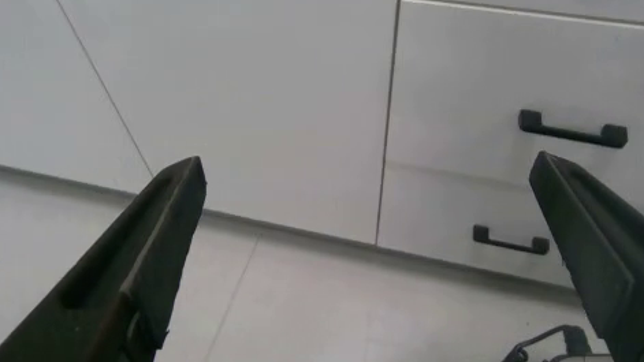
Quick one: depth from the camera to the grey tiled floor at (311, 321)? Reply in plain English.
About 699 millimetres.

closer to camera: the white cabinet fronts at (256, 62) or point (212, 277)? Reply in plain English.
The white cabinet fronts at (256, 62), by the look of it.

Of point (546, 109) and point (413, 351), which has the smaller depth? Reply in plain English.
Point (546, 109).

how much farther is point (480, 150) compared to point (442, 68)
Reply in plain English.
My estimate is 68 millimetres.

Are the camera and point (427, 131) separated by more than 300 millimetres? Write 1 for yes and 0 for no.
1

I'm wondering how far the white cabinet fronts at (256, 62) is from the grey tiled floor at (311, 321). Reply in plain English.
Approximately 417 millimetres.

